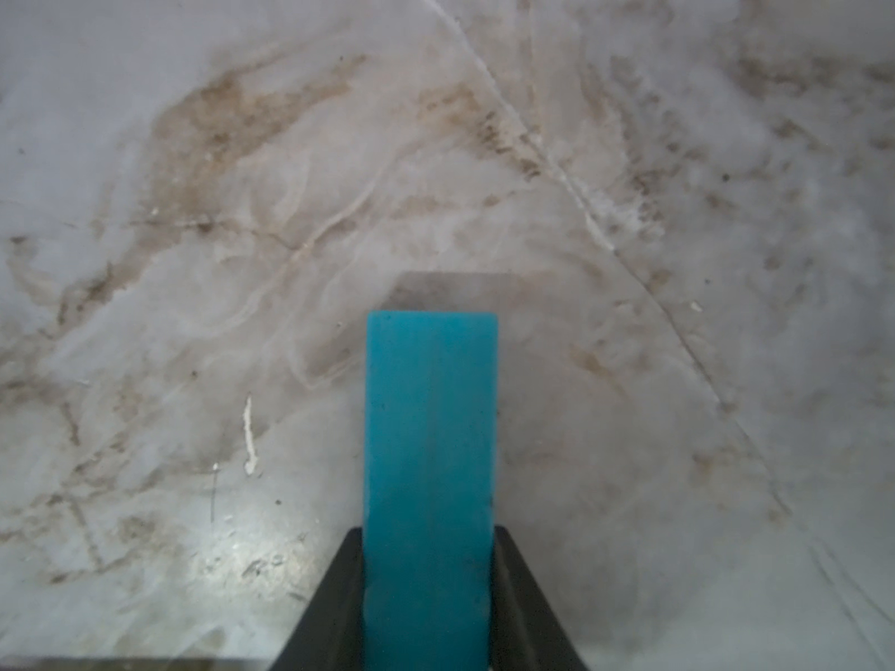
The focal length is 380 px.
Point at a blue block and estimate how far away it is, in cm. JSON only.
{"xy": [430, 376], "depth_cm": 8.2}
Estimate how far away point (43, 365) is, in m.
0.095
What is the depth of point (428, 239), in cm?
9.6
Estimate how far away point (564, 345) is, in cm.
9.7
